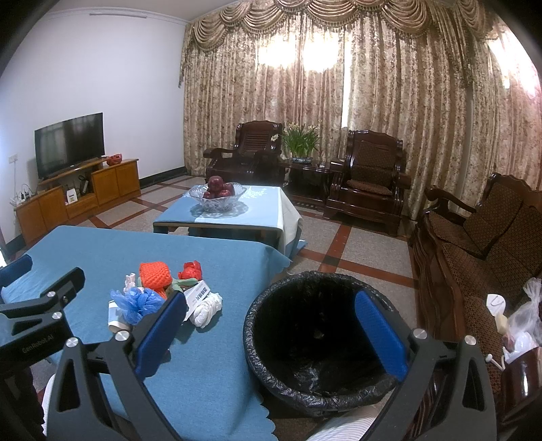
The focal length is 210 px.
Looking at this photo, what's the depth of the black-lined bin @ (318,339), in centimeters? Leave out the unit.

53.0

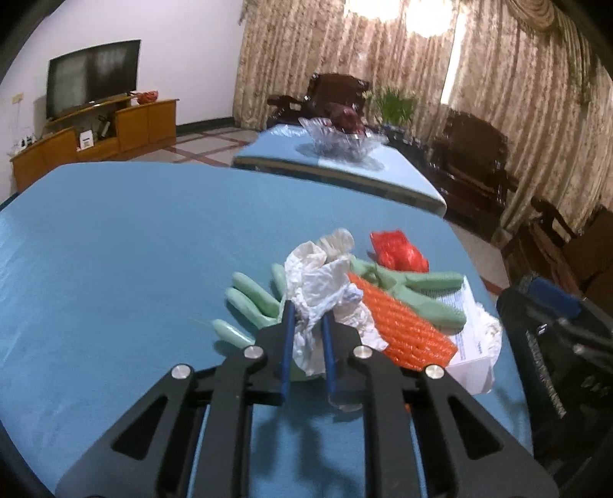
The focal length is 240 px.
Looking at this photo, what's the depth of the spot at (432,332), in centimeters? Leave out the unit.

14.5

